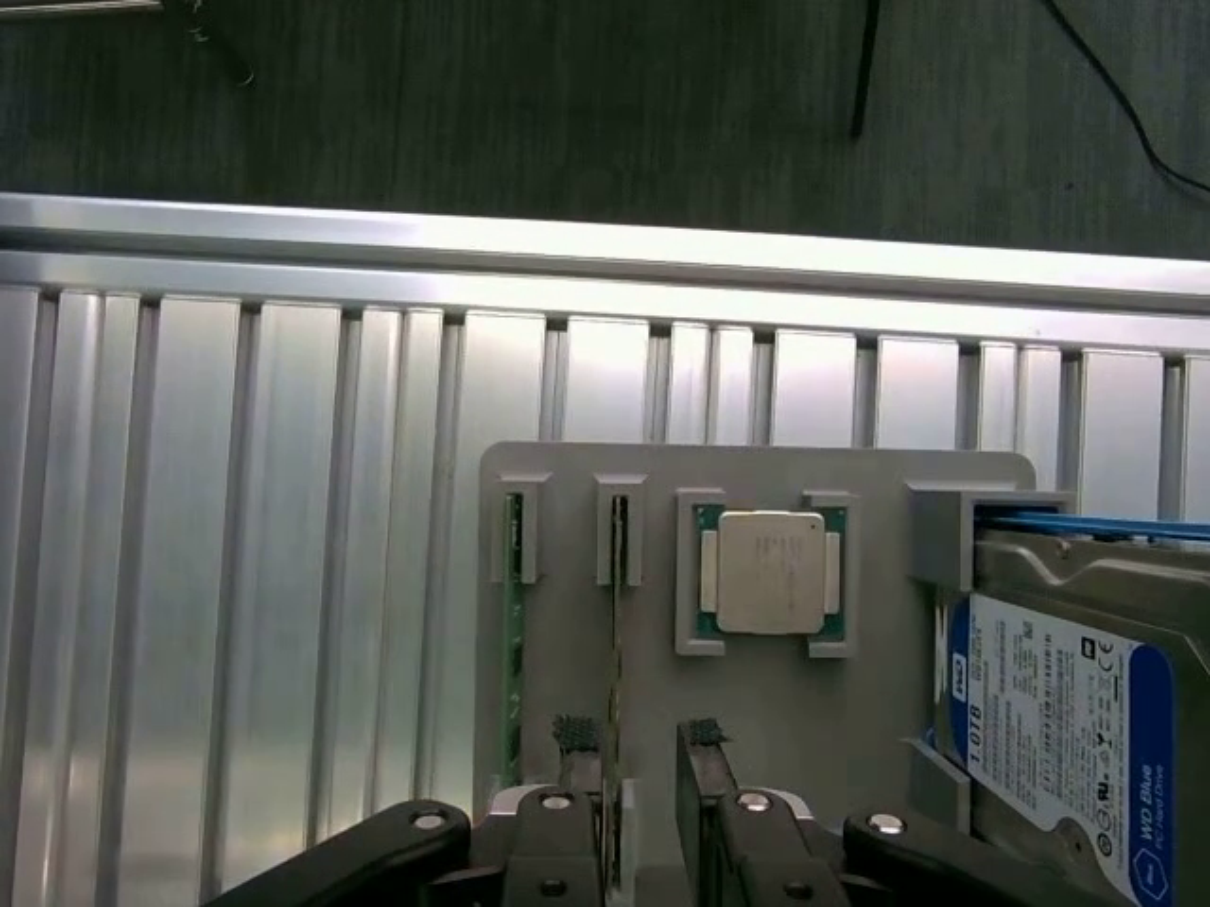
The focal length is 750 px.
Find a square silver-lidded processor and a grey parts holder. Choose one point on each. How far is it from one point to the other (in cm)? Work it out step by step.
Square silver-lidded processor: at (770, 548), depth: about 26.3 cm
Grey parts holder: at (817, 718), depth: about 27.4 cm
Difference in the image plane: about 6.7 cm
Depth difference = 27.4 - 26.3 = 1.1 cm
Distance = sqrt(difference in the image plane^2 + depth difference^2) = sqrt(6.7^2 + 1.1^2) = 6.8 cm
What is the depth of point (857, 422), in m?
0.29
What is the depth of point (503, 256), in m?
0.29
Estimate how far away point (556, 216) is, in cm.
114.3
